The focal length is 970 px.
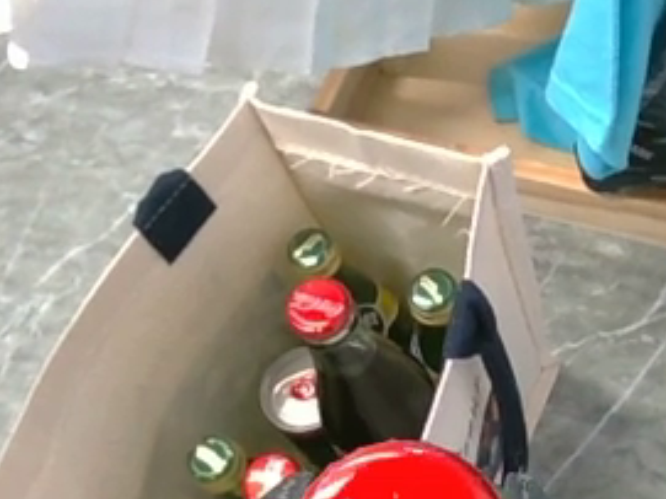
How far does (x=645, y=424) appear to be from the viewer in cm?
61.9

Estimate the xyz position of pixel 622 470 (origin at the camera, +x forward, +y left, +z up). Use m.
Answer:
(0.608, -0.190, -0.145)

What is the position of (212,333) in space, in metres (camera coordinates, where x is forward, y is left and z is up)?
(0.551, 0.066, -0.048)

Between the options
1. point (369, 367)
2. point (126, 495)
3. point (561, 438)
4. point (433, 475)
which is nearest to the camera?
point (433, 475)

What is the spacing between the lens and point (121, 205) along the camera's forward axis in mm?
833

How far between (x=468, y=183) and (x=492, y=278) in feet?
0.151

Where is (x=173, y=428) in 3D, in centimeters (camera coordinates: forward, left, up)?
(54.9, 8.9, -10.2)

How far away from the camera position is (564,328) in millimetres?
671

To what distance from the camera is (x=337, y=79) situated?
2.514 feet

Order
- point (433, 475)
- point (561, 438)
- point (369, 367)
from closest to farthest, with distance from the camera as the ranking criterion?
point (433, 475) < point (369, 367) < point (561, 438)

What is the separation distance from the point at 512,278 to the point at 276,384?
0.518 feet

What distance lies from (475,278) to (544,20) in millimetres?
446

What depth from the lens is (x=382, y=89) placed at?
0.812 meters

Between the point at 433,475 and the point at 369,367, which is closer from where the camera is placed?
the point at 433,475

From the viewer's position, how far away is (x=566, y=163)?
72.7 centimetres

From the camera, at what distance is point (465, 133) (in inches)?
30.24

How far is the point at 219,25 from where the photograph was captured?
610 mm

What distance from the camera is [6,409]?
0.762m

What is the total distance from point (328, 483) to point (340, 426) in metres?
0.359

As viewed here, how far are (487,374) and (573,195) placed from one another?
0.931ft

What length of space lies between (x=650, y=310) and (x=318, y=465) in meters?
0.260
